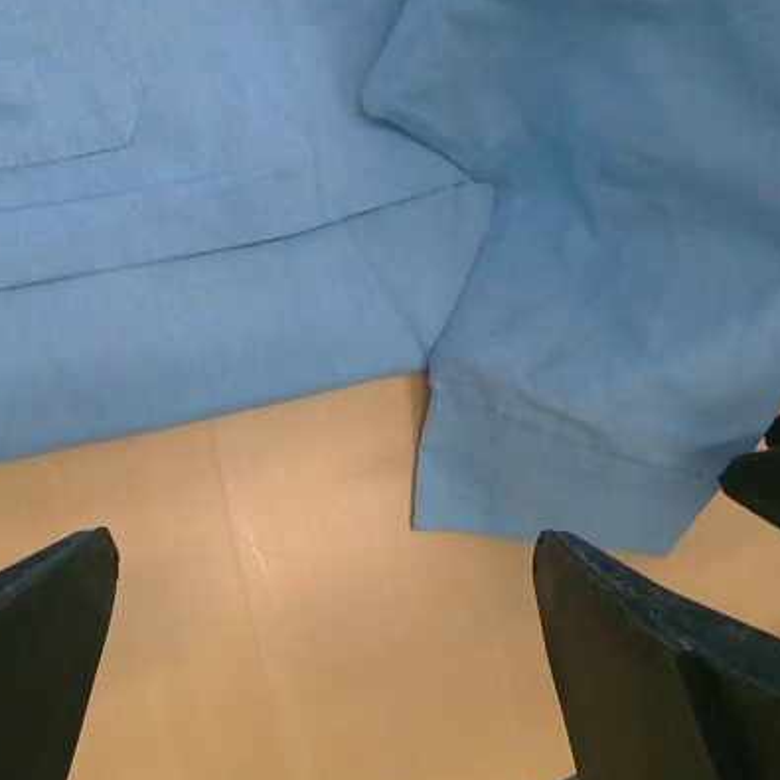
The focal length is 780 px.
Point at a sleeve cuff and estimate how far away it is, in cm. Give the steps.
Location: (498, 476)
Endpoints: (419, 456), (683, 531)
Apparent size = sqrt((683 - 419)^2 + (531 - 456)^2) = 274 px
Physical size: about 10.4 cm
Distance = focal length * physical size / apparent size = 780 * 10.4 / 274 = 29.6 cm
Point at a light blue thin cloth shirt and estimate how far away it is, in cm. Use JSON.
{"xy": [34, 214], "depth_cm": 22.7}
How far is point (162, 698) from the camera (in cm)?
26.9
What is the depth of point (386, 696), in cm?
30.9
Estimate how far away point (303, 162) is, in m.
0.262
